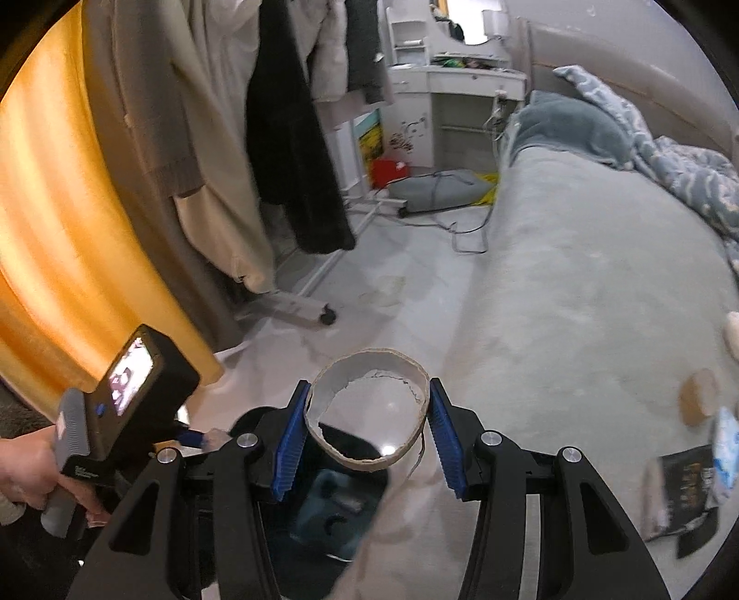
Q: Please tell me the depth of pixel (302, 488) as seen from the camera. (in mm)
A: About 488 millimetres.
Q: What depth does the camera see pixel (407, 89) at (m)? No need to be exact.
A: 1.11 metres from the camera.
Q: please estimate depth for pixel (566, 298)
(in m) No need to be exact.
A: About 0.21 metres from the camera.
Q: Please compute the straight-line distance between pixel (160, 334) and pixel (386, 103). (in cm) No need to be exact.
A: Around 98 centimetres, point to point.
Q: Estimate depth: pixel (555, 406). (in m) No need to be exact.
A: Estimated at 0.15 metres.
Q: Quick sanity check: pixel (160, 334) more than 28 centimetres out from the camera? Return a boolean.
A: false
